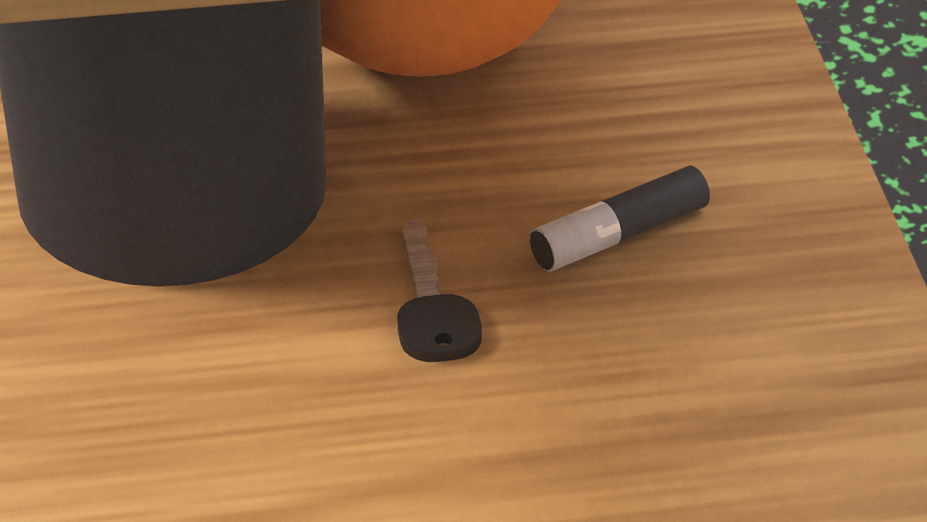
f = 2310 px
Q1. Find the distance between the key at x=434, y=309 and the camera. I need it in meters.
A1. The key at x=434, y=309 sits about 0.513 metres away.

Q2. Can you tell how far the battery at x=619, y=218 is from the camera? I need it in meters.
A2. The depth is 0.527 metres.

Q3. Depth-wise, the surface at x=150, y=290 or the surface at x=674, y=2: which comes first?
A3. The surface at x=150, y=290, by the look of it.

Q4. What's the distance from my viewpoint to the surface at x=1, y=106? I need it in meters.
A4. Approximately 0.570 metres.

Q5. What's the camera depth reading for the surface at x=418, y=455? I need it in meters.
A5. The camera is 0.483 metres from the surface at x=418, y=455.

